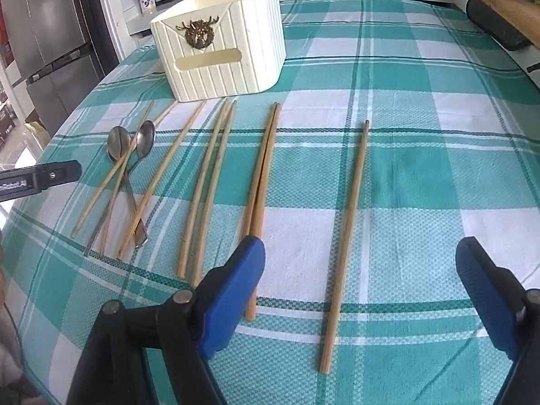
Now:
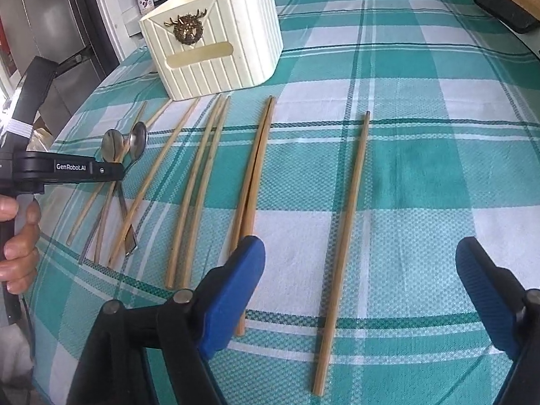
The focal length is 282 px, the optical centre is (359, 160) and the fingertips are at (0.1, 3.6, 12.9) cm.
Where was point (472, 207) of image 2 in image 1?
[460, 208]
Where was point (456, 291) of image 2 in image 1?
[446, 281]
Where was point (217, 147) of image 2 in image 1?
[225, 148]
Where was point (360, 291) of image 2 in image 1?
[362, 280]
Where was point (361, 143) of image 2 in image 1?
[361, 149]
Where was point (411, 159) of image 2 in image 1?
[406, 165]
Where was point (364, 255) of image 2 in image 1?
[364, 248]
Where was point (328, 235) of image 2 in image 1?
[332, 230]
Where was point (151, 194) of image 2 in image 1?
[160, 190]
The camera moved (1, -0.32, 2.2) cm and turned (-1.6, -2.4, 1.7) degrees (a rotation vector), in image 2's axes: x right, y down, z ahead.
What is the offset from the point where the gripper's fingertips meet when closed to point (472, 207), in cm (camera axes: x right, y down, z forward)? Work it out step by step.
Same point in image 1: (460, 208)
Lens distortion: small
Corrected for the turn = (460, 208) rotated by (1.6, 2.4, -1.7) degrees = (474, 197)
Shift in y = 197 − 207 = -10 px
Pixels from centre = 197 − 160 = 37 px
Depth = (focal length × move down − pixels from centre × move ahead) / shift = (282 × (-0.32) − 37 × 2.2) / (-10) = (-90.24 − 81.4) / (-10) = -171.64 / (-10) = 17.2 cm
Right of the camera ≈ 7.3 cm
Down from the camera ≈ 3.1 cm
From the fingertips = (right, down, depth) − fingertips = (7.3, 3.1, 17.2) − (0.1, 3.6, 12.9) = (7.2, -0.5, 4.3) cm
Between the fingers? no
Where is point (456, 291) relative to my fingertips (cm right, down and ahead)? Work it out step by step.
Same point in image 1: (446, 281)
Lens distortion: too large to triangulate
Depth ≈ 14.1 cm
Right of the camera ≈ 5.5 cm
Down from the camera ≈ 7.5 cm
From the fingertips = (right, down, depth) − fingertips = (5.5, 7.5, 14.1) − (0.1, 3.6, 12.9) = (5.4, 3.9, 1.2) cm
Between the fingers? no
